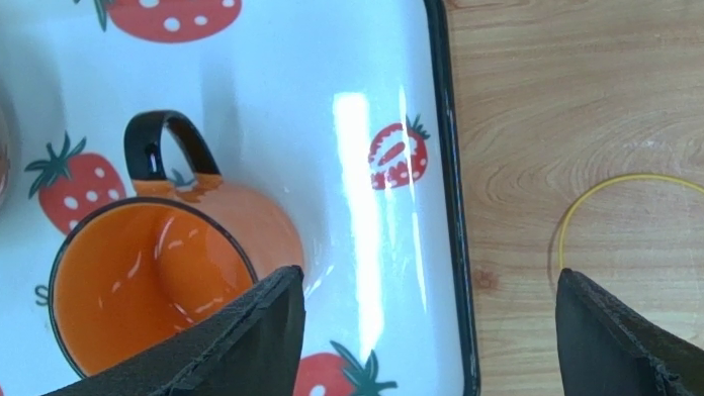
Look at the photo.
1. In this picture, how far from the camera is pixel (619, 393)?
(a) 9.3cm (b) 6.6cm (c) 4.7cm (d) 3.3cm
(a)
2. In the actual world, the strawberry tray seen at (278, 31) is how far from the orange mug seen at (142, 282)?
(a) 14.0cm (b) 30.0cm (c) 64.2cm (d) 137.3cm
(a)
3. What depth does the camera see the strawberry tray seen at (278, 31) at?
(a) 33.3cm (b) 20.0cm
(a)
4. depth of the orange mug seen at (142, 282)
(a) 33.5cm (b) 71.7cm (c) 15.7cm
(a)
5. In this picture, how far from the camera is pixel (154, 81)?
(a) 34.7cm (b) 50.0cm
(a)
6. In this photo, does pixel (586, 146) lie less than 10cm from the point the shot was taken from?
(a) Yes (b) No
(b)
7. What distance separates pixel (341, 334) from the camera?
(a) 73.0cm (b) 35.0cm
(b)
